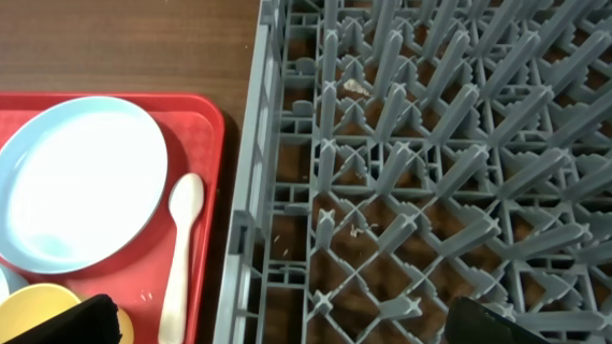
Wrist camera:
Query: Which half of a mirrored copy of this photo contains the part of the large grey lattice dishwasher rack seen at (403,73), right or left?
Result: left
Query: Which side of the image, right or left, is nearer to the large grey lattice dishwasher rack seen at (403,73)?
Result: right
